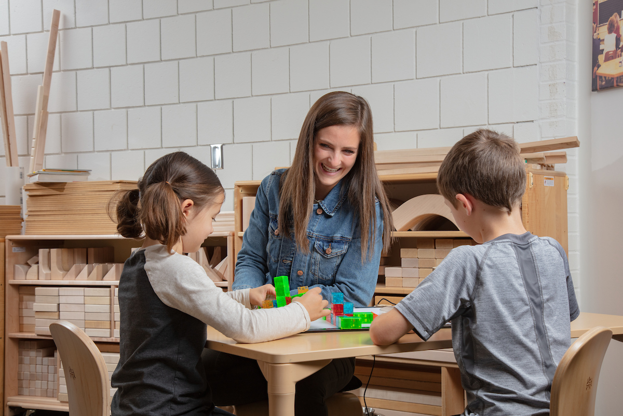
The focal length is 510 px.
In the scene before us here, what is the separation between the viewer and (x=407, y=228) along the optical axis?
2.47m

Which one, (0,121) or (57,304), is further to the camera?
(0,121)

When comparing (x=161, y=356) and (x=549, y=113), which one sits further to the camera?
(x=549, y=113)

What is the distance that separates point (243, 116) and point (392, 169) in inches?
48.1

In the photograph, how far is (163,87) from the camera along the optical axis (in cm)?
346

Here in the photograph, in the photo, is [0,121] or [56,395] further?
[0,121]

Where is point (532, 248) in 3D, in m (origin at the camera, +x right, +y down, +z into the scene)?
(0.50, 0.09, 1.14)

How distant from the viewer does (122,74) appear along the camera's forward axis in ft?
11.6

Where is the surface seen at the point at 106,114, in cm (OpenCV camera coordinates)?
(-145, -66, 357)

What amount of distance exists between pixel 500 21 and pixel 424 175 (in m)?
1.00

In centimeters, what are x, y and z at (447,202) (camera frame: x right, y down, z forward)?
(35, -1, 131)

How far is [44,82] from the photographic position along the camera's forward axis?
3.49 m

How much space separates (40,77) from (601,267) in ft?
12.4

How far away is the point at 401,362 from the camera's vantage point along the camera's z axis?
251 centimetres

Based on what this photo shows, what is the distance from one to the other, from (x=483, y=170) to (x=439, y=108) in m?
1.73

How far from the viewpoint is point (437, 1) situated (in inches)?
111

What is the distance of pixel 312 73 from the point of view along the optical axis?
311 cm

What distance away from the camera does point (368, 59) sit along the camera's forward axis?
2984 mm

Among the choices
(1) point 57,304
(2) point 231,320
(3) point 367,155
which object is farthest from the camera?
(1) point 57,304

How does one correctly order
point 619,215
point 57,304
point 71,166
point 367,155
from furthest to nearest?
1. point 71,166
2. point 57,304
3. point 619,215
4. point 367,155

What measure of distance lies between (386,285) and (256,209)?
92 cm

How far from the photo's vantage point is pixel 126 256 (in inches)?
137

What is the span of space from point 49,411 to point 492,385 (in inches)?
123
